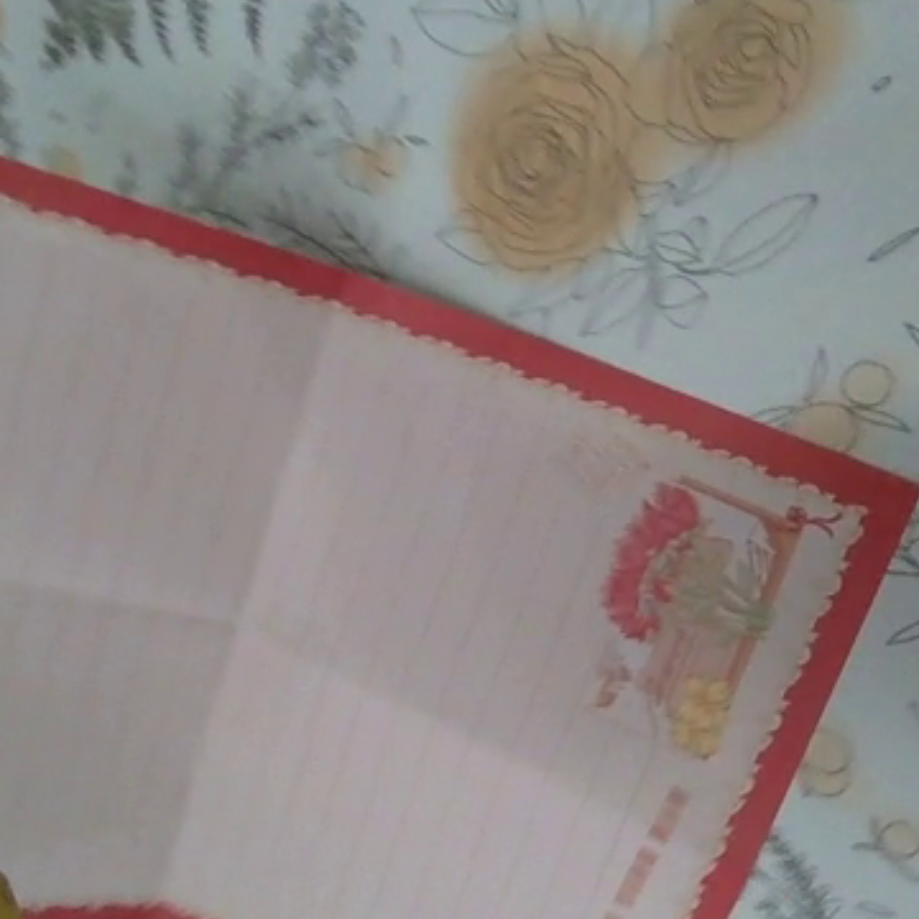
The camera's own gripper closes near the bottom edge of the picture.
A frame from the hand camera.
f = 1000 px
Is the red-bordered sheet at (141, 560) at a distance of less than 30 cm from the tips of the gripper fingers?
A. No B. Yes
B. Yes
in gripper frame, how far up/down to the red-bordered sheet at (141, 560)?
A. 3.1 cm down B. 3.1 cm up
A. 3.1 cm down
